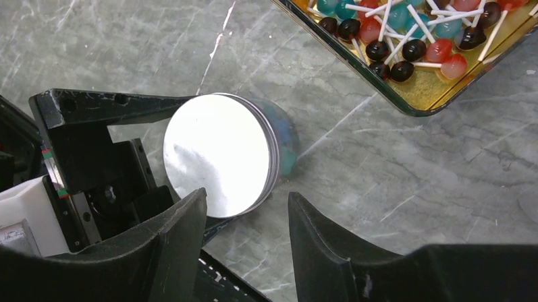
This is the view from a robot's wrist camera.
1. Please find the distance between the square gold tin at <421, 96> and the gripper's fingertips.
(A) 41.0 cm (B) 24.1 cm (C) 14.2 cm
C
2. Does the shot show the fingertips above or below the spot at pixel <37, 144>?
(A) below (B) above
A
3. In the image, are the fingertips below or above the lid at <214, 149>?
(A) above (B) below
B
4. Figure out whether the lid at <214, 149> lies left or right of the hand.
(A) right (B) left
B
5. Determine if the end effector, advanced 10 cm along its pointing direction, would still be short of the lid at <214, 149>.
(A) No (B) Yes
A
